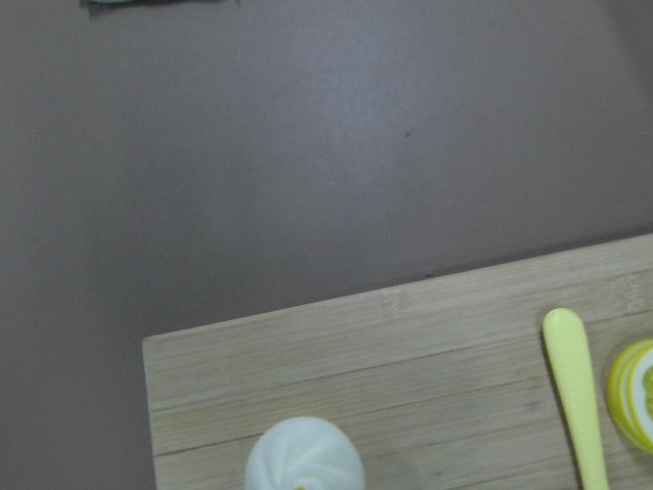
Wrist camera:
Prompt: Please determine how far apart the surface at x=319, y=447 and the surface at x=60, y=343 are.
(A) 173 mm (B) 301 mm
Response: A

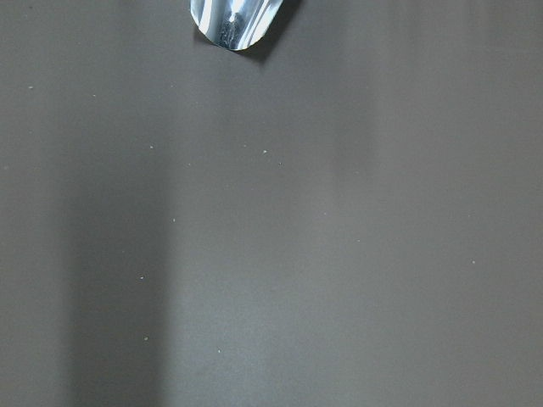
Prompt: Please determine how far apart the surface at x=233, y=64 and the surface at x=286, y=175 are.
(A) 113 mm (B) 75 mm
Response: A

